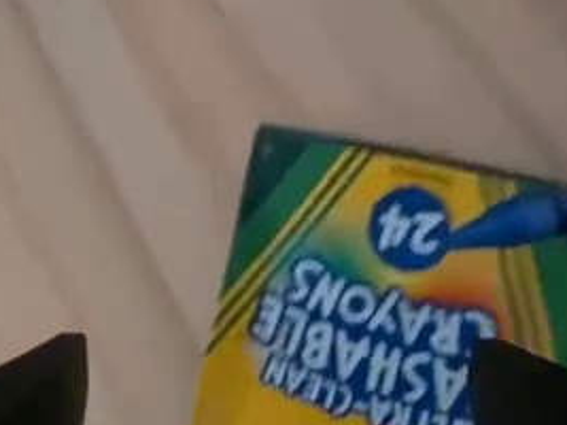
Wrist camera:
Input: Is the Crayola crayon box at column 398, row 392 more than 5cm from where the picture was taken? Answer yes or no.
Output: Yes
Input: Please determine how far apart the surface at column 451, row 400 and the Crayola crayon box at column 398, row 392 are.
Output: Approximately 0.9cm
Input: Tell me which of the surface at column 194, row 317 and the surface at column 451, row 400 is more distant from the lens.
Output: The surface at column 194, row 317
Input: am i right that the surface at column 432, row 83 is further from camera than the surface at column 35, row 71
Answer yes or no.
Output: No
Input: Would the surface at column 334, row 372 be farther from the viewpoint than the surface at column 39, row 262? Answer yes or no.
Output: No
